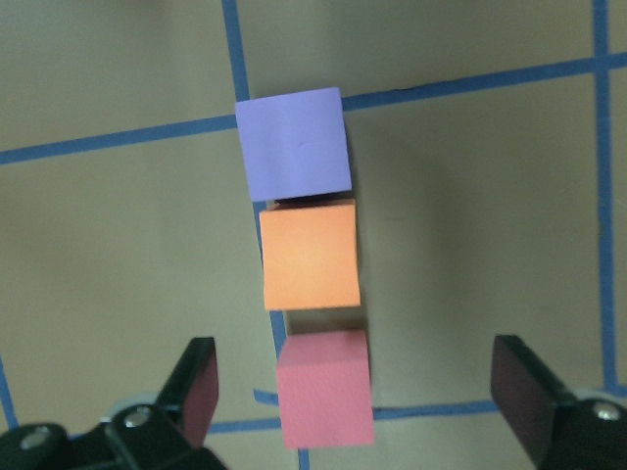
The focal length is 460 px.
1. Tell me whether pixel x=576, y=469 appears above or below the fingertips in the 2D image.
below
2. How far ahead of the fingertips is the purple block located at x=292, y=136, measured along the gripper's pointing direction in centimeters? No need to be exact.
12
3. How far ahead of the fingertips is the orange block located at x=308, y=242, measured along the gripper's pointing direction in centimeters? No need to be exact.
12
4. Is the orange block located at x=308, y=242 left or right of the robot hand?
left
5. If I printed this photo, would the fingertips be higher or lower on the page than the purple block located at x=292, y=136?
lower
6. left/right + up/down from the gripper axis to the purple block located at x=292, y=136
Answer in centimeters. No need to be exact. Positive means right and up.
-3, 7
